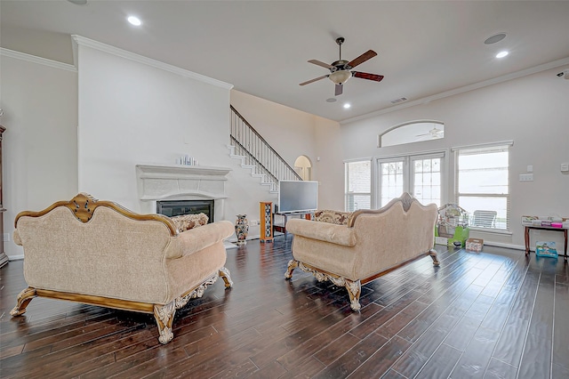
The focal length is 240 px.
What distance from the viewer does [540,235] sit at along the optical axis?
4473mm

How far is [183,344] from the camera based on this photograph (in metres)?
1.84

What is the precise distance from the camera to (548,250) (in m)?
4.20

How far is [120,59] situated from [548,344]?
6.24 meters

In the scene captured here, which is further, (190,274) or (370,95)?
(370,95)

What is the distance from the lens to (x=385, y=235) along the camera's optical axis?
2.72 m

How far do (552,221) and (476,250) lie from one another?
1.21 meters

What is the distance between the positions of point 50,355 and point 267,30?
4.07 meters

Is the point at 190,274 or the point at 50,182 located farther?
the point at 50,182

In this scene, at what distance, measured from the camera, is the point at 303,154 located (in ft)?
27.9

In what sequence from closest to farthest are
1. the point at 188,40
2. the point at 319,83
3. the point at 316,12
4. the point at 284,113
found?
the point at 316,12 < the point at 188,40 < the point at 319,83 < the point at 284,113

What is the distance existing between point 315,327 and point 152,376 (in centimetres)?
121

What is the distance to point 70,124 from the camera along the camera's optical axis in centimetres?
441

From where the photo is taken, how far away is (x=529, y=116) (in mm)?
4570

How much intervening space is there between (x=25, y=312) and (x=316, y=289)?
284 cm

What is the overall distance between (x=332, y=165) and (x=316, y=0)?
5.56 m

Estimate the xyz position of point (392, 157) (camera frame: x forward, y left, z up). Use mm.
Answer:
(6555, -2902, 872)

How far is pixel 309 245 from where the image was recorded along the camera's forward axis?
115 inches

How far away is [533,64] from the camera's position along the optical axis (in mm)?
4336

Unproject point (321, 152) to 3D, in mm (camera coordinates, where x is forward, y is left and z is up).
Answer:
(8547, -1293, 1293)

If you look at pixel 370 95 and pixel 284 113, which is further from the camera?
pixel 284 113

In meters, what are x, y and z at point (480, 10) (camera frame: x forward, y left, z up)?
(3.01, -2.42, 2.21)

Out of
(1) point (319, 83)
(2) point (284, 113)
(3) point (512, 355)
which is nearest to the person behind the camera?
(3) point (512, 355)
